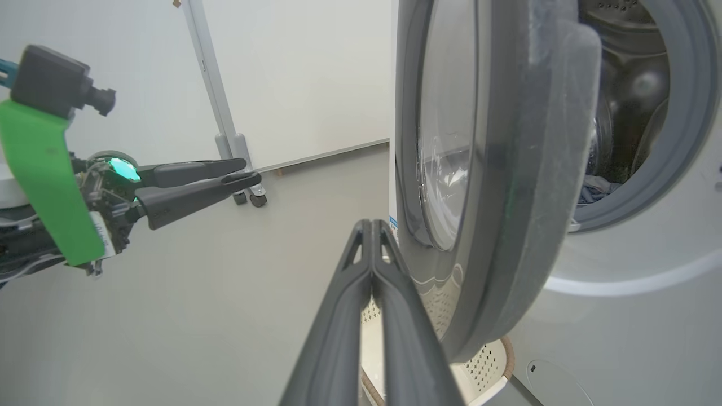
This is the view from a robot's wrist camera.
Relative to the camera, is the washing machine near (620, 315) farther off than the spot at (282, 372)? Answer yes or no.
no
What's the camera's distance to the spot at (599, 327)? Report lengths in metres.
0.36 m, roughly.
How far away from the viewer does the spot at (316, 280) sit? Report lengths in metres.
Around 0.76 m.
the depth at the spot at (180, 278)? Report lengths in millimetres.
It's roughly 818 mm from the lens.
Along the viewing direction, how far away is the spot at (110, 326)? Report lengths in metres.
About 0.68 m.
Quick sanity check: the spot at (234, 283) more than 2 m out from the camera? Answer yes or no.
no
